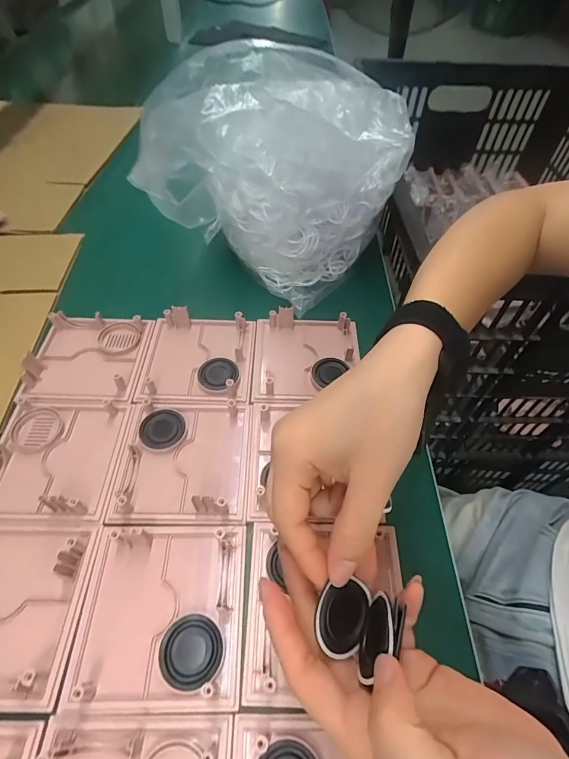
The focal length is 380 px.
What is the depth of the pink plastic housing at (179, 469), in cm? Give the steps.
Edges: (119, 464), (246, 463)
Physical size ≈ 10.8 cm
Apparent size = √((246 - 119)² + (464 - 463)²) = 127 px
Distance = focal length × physical size / apparent size = 380 × 10.8 / 127 = 32.3 cm
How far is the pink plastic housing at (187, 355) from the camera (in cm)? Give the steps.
Edges: (146, 355), (252, 355)
Physical size ≈ 10.5 cm
Apparent size = 252 - 146 = 106 px
Distance = focal length × physical size / apparent size = 380 × 10.5 / 106 = 37.6 cm
